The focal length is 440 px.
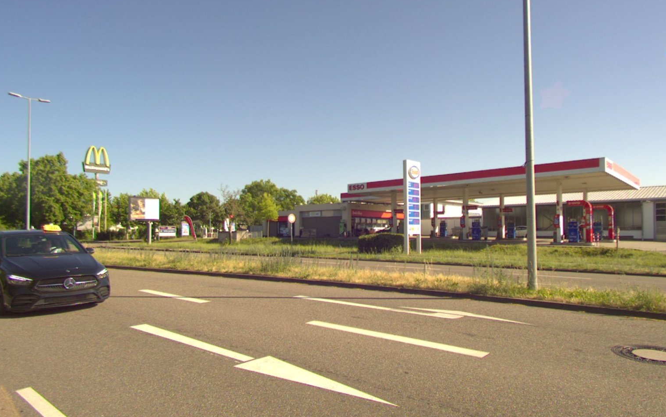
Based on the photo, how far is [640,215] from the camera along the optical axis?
155 feet

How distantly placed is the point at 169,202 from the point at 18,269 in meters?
63.1

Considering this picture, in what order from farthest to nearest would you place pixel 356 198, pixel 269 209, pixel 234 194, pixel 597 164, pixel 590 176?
pixel 356 198 > pixel 234 194 > pixel 269 209 > pixel 590 176 > pixel 597 164

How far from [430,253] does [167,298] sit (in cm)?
2156

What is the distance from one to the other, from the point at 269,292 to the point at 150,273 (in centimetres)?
728

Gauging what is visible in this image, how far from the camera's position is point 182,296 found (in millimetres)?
10010

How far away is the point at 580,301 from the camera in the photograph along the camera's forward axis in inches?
303

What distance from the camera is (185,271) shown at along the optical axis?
1503cm

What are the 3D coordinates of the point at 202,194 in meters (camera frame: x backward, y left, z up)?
(-73.03, 21.68, 2.18)

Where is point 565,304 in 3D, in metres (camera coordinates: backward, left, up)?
(-7.59, -4.10, -1.63)

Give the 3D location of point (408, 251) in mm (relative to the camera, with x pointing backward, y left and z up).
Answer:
(-29811, -5188, -2899)

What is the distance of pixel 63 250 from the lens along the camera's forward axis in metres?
10.4

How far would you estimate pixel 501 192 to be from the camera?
145ft

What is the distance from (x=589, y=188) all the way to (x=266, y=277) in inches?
1511

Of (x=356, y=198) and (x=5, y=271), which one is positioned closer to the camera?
(x=5, y=271)

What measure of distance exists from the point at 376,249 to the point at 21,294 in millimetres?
25134

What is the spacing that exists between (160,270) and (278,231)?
5915 centimetres

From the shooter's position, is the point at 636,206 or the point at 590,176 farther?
the point at 636,206

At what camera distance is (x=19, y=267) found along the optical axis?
817 cm

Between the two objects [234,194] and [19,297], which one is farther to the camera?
[234,194]

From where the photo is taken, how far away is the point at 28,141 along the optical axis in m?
29.5

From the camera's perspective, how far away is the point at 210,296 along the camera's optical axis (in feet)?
32.5

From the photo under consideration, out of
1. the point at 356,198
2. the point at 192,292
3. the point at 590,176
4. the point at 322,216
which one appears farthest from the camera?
the point at 322,216
